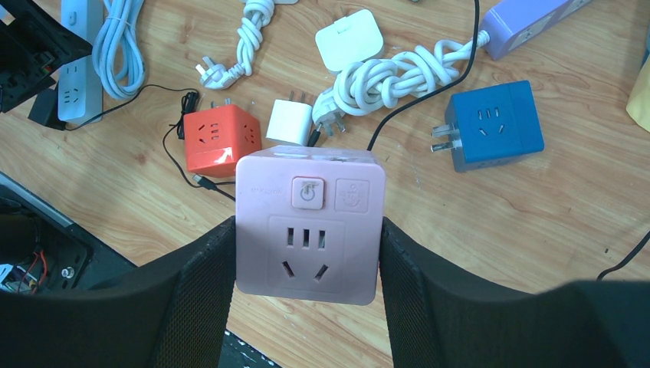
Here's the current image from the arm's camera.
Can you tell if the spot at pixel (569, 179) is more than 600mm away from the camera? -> No.
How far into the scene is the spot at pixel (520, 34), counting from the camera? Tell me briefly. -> In camera coordinates, the spot at pixel (520, 34) has a depth of 28.3cm.
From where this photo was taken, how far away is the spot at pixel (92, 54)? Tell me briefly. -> From the viewpoint of this photo, the spot at pixel (92, 54) is 39.3cm away.
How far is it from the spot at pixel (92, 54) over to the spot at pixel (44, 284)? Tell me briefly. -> As the crow flies, the spot at pixel (92, 54) to the spot at pixel (44, 284) is 29.4cm.
